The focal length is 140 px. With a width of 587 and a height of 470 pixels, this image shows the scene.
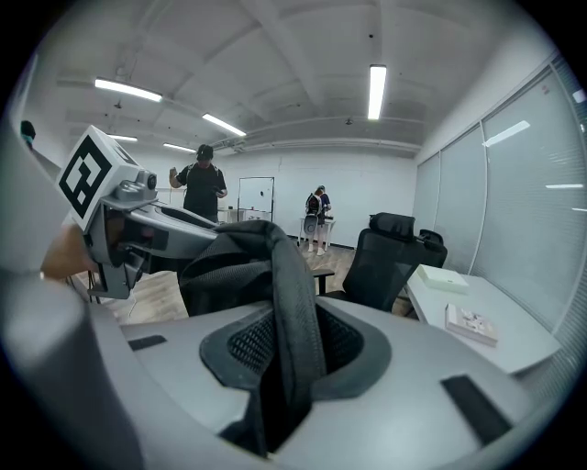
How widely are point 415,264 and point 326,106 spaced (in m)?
3.86

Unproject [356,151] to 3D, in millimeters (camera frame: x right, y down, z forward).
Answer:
(1561, -2118, 3154)

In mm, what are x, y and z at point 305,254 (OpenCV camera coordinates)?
(207, 475, 3005)

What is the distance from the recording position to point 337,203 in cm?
355.4

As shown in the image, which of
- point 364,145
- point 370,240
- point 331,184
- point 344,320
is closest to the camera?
point 344,320

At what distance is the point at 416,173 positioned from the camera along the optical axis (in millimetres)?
2524

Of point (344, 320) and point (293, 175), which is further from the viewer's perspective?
point (293, 175)

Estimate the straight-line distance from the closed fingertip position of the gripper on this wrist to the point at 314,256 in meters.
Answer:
2.91

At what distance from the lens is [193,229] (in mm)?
110

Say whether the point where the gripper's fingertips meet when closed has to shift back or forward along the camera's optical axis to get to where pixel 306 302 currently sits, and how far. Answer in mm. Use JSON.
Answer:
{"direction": "back", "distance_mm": 30}

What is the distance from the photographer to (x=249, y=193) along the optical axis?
140.27 inches

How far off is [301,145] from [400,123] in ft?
8.20

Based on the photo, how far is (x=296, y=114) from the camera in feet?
10.22

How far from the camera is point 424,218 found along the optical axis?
2.10m

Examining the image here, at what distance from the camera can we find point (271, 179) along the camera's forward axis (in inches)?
127.99

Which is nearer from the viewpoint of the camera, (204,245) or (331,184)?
(204,245)

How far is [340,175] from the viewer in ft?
11.19

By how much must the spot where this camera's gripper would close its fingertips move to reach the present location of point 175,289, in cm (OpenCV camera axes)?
(-160.1, 70.0, 131.6)

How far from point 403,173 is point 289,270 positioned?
159.04 inches

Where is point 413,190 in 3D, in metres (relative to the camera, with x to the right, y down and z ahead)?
(2.835, -1.036, 2.705)

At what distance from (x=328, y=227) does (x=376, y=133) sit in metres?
2.62

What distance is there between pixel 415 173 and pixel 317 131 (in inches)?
106.44

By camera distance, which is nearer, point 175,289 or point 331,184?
point 175,289

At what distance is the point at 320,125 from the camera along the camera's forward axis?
3.06 metres

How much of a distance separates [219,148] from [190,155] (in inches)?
62.90

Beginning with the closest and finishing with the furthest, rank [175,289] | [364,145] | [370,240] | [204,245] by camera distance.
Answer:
[204,245], [370,240], [175,289], [364,145]

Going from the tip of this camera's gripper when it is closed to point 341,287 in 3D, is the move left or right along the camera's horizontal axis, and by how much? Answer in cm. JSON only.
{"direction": "right", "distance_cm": 66.4}
